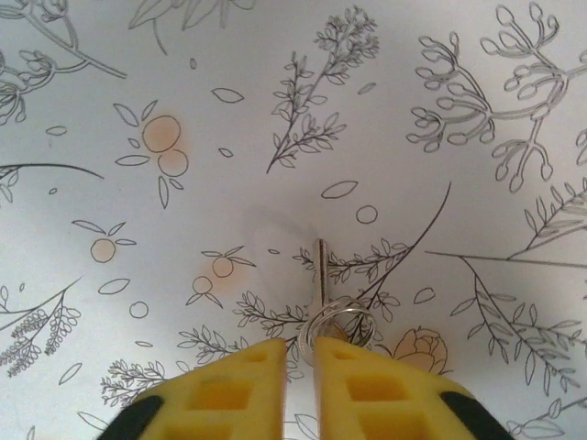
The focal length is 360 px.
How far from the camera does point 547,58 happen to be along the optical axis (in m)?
0.103

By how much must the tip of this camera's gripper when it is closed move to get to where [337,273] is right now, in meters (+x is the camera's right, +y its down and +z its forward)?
(0.011, -0.019, 0.017)

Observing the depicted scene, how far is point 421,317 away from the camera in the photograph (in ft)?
0.357

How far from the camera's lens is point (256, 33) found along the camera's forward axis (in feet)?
0.357

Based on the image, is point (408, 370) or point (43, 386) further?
point (43, 386)

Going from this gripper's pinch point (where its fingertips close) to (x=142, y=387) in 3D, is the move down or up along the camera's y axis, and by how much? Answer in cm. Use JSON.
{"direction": "down", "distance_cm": 2.0}

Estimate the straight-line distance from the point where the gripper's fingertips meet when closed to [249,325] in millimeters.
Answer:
26

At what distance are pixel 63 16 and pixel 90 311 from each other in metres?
0.095

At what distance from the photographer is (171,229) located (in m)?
0.114

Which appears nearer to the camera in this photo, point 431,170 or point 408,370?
point 408,370

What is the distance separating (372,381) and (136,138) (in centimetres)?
9.8

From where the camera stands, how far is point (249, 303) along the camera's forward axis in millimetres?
113

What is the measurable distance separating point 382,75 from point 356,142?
0.070 ft

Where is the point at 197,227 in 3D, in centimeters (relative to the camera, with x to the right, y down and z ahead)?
(-3.1, 0.3, 11.3)

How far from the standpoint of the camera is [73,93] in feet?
0.375

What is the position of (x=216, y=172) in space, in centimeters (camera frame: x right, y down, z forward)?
(-2.5, -1.5, 11.2)

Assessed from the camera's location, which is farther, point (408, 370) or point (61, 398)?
point (61, 398)

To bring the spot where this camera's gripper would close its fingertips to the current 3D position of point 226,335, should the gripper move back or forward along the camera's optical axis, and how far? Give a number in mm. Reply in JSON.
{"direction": "forward", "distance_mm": 21}

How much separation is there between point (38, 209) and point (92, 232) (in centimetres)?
2.0

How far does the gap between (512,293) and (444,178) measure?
1.59 inches

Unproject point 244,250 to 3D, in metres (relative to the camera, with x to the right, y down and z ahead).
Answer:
(-0.016, 0.010, 0.112)

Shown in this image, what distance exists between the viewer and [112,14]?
11.2 centimetres

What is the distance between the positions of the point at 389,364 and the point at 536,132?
0.081 meters

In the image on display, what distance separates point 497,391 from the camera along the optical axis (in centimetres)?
10.8

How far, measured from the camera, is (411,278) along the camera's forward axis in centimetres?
10.9
